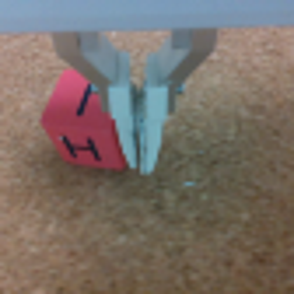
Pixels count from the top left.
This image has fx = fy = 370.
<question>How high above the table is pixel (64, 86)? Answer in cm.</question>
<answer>Its height is 4.1 centimeters.</answer>
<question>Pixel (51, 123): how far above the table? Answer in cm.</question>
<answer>Its height is 3.9 centimeters.</answer>
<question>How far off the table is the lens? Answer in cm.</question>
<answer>The camera is at 17.1 centimeters.</answer>
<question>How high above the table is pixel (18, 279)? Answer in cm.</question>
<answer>It's 0.0 centimeters up.</answer>
